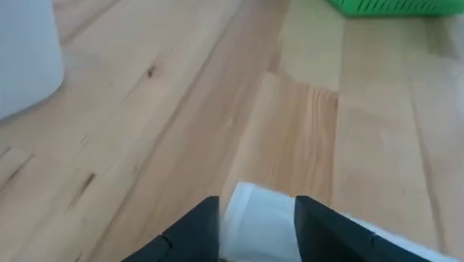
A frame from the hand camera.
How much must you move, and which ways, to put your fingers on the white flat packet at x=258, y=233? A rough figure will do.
0.00 m to the left; 0.01 m down; 0.00 m forward
